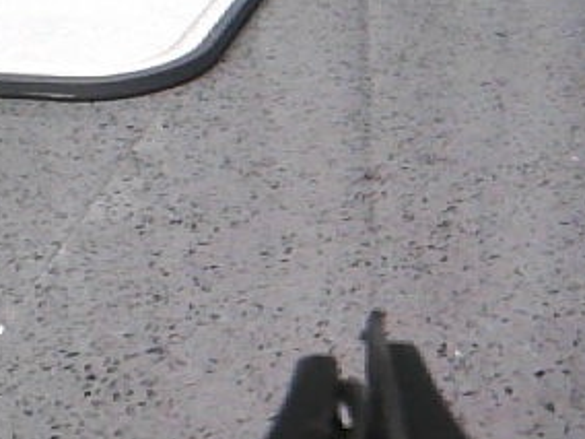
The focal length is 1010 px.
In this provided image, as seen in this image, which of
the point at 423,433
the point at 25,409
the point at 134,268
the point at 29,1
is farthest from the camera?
the point at 29,1

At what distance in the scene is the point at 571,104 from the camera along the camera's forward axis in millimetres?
362

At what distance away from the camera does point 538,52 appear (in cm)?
40.3

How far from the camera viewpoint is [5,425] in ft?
0.773

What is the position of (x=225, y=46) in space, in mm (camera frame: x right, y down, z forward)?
(-28, -72, 418)

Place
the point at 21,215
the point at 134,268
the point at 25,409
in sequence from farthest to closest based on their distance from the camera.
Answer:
the point at 21,215
the point at 134,268
the point at 25,409

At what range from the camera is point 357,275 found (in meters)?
0.277

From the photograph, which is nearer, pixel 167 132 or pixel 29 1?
pixel 167 132

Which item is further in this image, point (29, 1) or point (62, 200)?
point (29, 1)

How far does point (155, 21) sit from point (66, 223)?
0.152m

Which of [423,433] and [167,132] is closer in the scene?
[423,433]

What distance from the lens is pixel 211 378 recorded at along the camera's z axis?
0.244m

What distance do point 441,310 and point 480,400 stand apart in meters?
0.034

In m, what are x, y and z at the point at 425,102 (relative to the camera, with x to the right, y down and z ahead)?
(0.049, -0.043, 0.369)

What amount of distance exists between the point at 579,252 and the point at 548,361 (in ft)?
0.163

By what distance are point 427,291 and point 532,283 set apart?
28 millimetres

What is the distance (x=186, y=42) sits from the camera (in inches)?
16.08

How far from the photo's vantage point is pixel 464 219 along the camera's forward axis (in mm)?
299

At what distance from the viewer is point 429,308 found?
0.263 m

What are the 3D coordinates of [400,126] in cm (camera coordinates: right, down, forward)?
(3.8, -3.2, 35.2)

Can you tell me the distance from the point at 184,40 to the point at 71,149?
8.5 centimetres

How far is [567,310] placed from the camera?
0.259m

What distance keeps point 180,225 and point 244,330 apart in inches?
2.21
